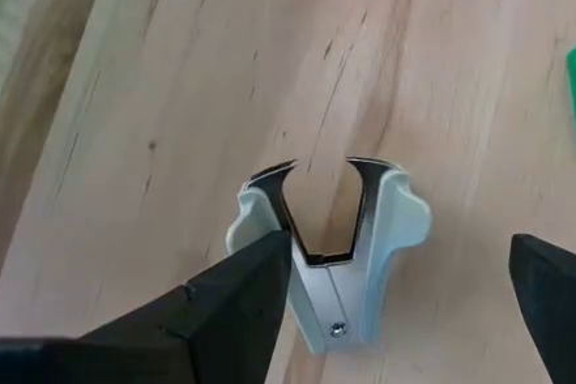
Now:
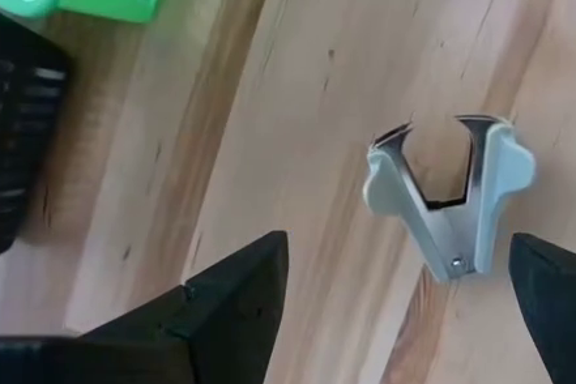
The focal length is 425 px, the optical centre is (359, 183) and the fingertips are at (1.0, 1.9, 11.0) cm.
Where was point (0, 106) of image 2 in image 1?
out of view
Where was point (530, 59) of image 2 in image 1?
[381, 142]
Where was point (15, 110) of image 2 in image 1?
out of view
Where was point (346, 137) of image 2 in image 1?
[176, 245]
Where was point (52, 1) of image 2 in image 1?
out of view
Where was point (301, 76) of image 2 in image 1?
[115, 172]
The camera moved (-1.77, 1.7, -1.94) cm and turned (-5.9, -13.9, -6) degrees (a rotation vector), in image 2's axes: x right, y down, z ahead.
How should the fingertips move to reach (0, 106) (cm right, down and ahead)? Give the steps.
Match in image 1: out of view, so can't triangulate
Depth ~ 13.9 cm
Right of the camera ~ -11.9 cm
Down from the camera ~ -2.6 cm
From the fingertips = (right, down, depth) - fingertips = (-11.9, -2.6, 13.9) - (1.0, 1.9, 11.0) = (-12.9, -4.5, 2.9) cm
Between the fingers? no
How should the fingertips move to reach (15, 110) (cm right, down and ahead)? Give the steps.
Match in image 1: out of view, so can't triangulate
Depth ~ 14.6 cm
Right of the camera ~ -12.0 cm
Down from the camera ~ -2.6 cm
From the fingertips = (right, down, depth) - fingertips = (-12.0, -2.6, 14.6) - (1.0, 1.9, 11.0) = (-13.0, -4.5, 3.6) cm
Between the fingers? no
